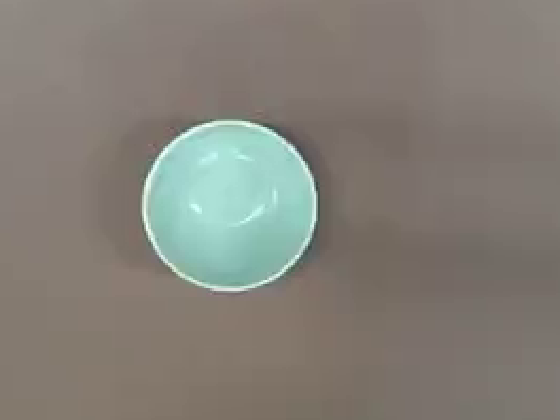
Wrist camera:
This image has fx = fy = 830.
From this photo, how wide is the small green bowl?
A. 12.4 cm
B. 19.1 cm
Answer: A
